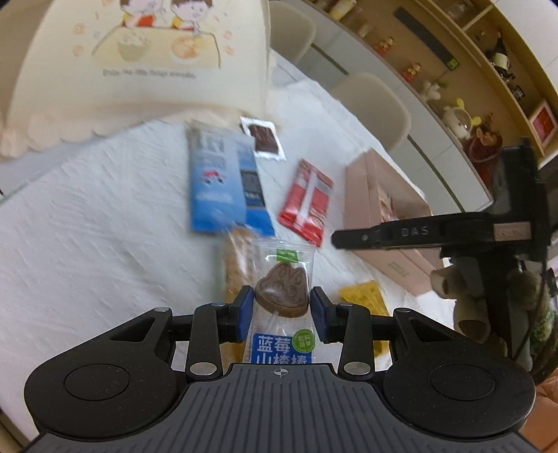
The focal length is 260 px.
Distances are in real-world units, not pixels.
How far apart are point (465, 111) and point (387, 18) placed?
2.353 ft

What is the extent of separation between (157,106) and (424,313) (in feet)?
1.76

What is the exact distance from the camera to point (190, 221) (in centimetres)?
24.1

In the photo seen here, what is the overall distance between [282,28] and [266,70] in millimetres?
1074

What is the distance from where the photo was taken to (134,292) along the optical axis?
0.590 ft

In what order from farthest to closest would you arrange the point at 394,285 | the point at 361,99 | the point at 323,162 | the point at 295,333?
the point at 361,99
the point at 323,162
the point at 394,285
the point at 295,333

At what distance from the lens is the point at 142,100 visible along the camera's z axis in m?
0.25

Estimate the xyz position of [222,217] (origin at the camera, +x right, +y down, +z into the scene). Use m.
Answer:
(-0.055, -0.012, 0.249)

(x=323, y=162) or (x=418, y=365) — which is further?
(x=323, y=162)

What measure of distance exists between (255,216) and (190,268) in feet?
0.30

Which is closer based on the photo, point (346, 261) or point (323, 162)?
point (346, 261)

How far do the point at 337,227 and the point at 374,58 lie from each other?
3.923ft

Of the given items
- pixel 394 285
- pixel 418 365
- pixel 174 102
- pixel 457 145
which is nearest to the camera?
pixel 418 365

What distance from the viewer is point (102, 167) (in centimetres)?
20.6

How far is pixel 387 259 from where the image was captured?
1.214 ft

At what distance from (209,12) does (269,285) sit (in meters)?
0.33

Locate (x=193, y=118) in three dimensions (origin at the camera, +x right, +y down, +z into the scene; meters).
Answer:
(-0.111, -0.145, 0.305)

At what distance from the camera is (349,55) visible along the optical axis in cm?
111.6

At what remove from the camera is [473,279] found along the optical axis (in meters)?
0.15

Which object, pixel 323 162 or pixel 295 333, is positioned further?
pixel 323 162

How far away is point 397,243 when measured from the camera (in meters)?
0.17

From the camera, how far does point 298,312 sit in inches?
5.11

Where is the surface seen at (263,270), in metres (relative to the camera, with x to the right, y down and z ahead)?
(-0.009, 0.022, 0.141)
